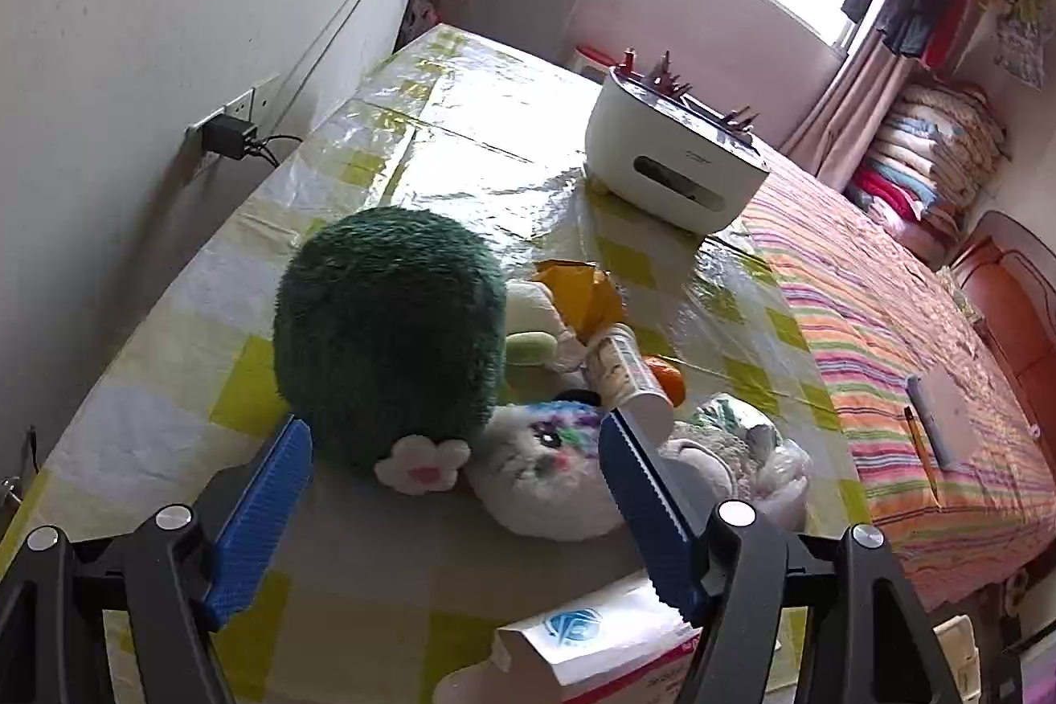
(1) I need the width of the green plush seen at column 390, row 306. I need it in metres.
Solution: 0.088 m
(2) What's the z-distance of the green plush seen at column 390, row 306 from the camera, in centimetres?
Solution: 16.3 cm
